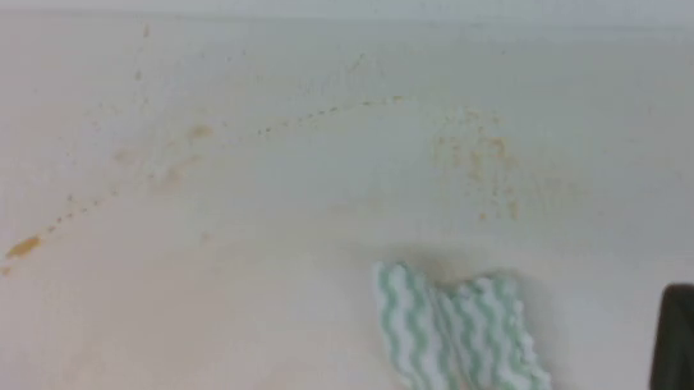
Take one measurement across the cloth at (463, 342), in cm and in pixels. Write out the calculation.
Actual size ~ 8.2 cm
Edges: (385, 342), (534, 342)
Size in pixels = 534 - 385 = 149 px
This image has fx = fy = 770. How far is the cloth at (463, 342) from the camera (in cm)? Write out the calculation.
Depth = focal length * actual size / size in pixels = 770 * 8.2 / 149 = 42.4 cm
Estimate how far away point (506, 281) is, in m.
0.449
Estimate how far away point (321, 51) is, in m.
0.616
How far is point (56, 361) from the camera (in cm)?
45.8
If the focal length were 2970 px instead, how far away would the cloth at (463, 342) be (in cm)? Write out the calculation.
Depth = focal length * actual size / size in pixels = 2970 * 8.2 / 149 = 163.4 cm
